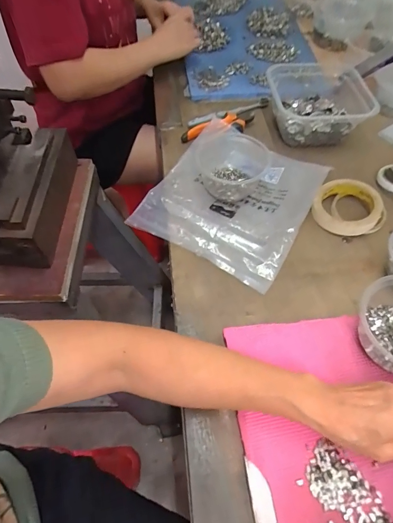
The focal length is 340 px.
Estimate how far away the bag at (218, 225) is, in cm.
53.8
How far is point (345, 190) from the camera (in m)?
0.514
